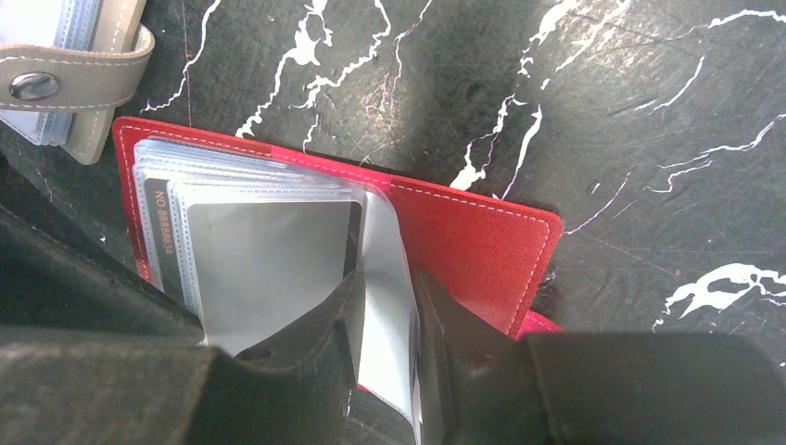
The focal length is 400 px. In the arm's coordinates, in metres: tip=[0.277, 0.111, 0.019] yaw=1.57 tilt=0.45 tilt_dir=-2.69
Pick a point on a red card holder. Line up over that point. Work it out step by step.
Red card holder: at (481, 240)
Spot straight below the gripper: (372, 274)
Gap right in the image ≈ 0.038 m
Gap up in the image ≈ 0.015 m
Image right, in the arm's axes = (cos(yaw), sin(yaw)) = (cos(1.57), sin(1.57)) = (0.001, 1.000)
Image up, in the arm's axes = (-sin(yaw), cos(yaw)) = (-1.000, 0.001)
Move = gap right * image right + gap up * image up = 0.038 * (0.001, 1.000) + 0.015 * (-1.000, 0.001) = (-0.015, 0.038) m
New position = tip + move = (0.277, 0.111) + (-0.015, 0.038) = (0.262, 0.149) m
Length of the move = sqrt((-0.015)^2 + 0.038^2) = 0.041 m
Already lined up (within 0.02 m)? 0.041 >= 0.02, so no
